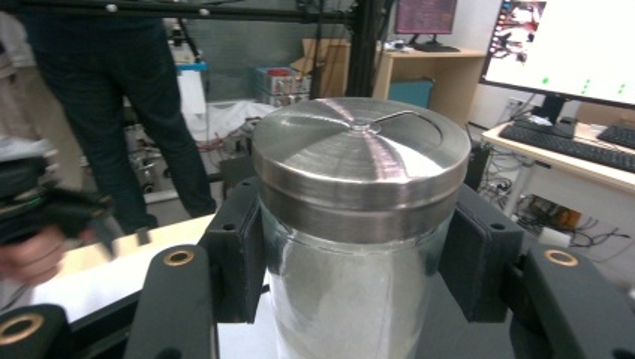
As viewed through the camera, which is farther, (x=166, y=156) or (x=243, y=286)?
(x=166, y=156)

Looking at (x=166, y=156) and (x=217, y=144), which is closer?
(x=166, y=156)

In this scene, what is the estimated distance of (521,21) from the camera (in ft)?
4.012

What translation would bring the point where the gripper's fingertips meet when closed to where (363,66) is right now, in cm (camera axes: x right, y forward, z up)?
(14.4, 96.3, 37.9)

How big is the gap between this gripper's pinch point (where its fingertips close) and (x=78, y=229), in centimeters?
31.3

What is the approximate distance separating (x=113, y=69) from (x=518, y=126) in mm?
1535

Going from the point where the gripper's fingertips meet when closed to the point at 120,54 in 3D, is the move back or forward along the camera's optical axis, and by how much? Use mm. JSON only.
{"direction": "forward", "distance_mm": 934}

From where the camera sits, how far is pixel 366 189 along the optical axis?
5.9cm

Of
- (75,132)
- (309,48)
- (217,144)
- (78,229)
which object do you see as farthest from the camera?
(309,48)

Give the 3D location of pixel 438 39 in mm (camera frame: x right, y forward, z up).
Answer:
(1228, 3286, 1417)

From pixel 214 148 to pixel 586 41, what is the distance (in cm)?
221.3

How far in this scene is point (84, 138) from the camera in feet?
3.767

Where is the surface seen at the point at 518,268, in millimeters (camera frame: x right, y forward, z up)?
(44, 71, -20)

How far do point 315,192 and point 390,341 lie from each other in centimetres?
5.1

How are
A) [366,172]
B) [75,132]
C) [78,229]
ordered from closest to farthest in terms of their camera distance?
1. [366,172]
2. [78,229]
3. [75,132]

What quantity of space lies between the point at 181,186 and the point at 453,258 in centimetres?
147.2

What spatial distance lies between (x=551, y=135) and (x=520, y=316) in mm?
1484

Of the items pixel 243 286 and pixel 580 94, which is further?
pixel 580 94

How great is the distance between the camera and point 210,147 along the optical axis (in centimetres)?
247.8

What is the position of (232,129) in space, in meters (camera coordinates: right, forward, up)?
(-0.684, 2.650, 0.405)

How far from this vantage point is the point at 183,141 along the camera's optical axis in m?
1.327

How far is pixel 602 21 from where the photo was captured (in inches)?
43.58

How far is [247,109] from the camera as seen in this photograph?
3.115 metres

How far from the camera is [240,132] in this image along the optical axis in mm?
2573

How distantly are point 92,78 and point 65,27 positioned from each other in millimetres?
161

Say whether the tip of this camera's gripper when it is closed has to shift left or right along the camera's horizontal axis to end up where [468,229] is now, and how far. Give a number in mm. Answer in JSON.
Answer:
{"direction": "right", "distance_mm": 27}

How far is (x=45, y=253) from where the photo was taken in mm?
319
